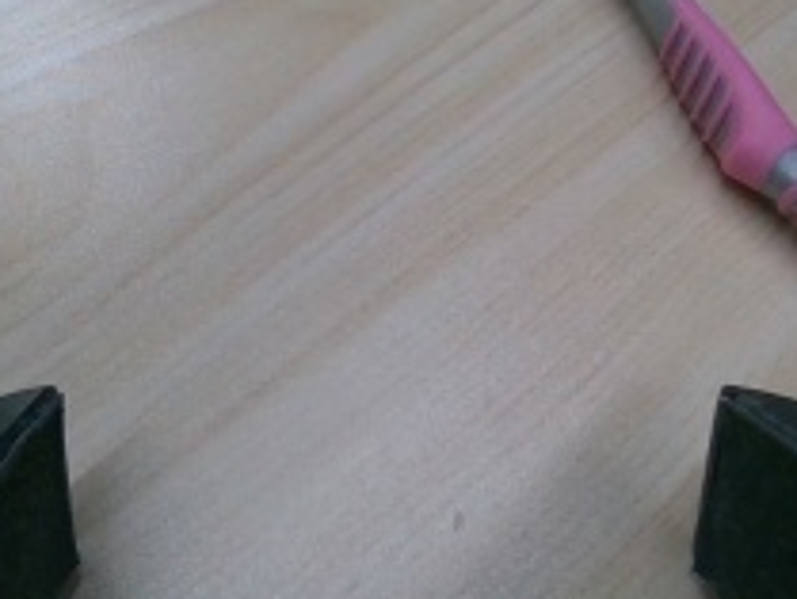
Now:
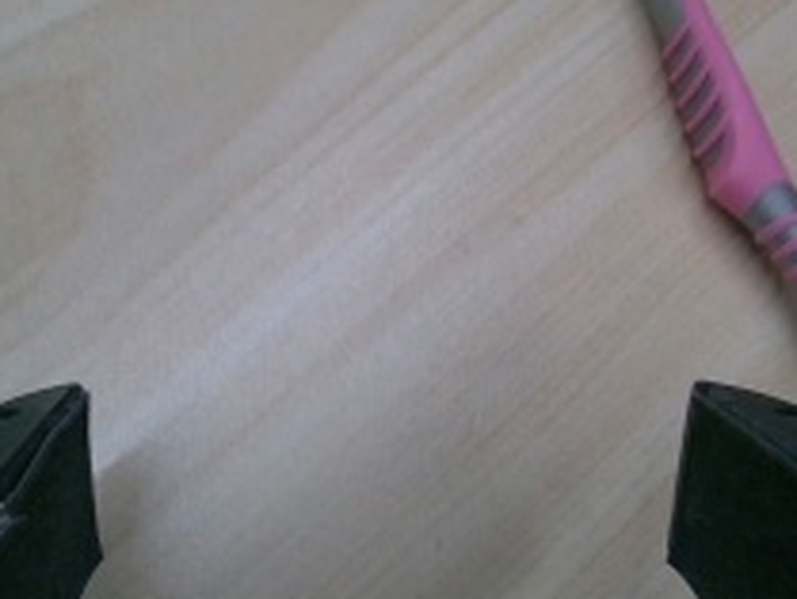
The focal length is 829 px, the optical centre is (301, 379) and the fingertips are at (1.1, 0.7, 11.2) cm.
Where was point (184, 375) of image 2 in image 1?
[176, 357]
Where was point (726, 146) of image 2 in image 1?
[733, 119]
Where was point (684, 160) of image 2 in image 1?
[694, 147]
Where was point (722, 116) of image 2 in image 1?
[725, 91]
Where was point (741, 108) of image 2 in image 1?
[744, 83]
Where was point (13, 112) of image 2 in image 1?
[24, 131]
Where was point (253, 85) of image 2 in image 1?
[256, 102]
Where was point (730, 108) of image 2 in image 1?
[732, 82]
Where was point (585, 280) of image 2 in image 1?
[600, 257]
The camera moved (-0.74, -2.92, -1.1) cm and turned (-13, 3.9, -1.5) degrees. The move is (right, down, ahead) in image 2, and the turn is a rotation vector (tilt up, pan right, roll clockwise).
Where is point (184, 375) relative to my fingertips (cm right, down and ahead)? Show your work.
Match in image 1: (176, 357)
Lens distortion: small
Without the rotation = (176, 357) rotated by (13, -3.9, 1.5) degrees = (115, 158)
Disparity in y = 158 - 375 = -217 px
Pixels from centre = 158 - 379 = -221 px
Depth = (focal length × move down - pixels from centre × move ahead) / disparity = (829 × (-2.92) - (-221) × (-1.1)) / (-217) = (-2420.68 - 243.1) / (-217) = -2663.78 / (-217) = 12.3 cm
Right of the camera = (x - centre x) × depth / focal length = (184 - 301) × 12.3 / 829 = -1.7 cm
Down from the camera = (y - centre y) × depth / focal length = (375 - 379) × 12.3 / 829 = -0.1 cm
From the fingertips = (right, down, depth) - fingertips = (-1.7, -0.1, 12.3) - (1.1, 0.7, 11.2) = (-2.8, -0.8, 1.1) cm
Is that point where the fingertips would close? maybe
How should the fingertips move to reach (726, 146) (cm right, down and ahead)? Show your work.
Match in image 1: (733, 119)
Lens distortion: small
Without the rotation = (733, 119) rotated by (13, -3.9, 1.5) degrees = (712, -82)
Disparity in y = -82 - 146 = -228 px
Pixels from centre = -82 - 379 = -461 px
Depth = (focal length × move down - pixels from centre × move ahead) / disparity = (829 × (-2.92) - (-461) × (-1.1)) / (-228) = (-2420.68 - 507.1) / (-228) = -2927.78 / (-228) = 12.8 cm
Right of the camera = (x - centre x) × depth / focal length = (726 - 301) × 12.8 / 829 = 6.6 cm
Down from the camera = (y - centre y) × depth / focal length = (146 - 379) × 12.8 / 829 = -3.6 cm
From the fingertips = (right, down, depth) - fingertips = (6.6, -3.6, 12.8) - (1.1, 0.7, 11.2) = (5.5, -4.3, 1.6) cm
Is that point where the fingertips would close? no
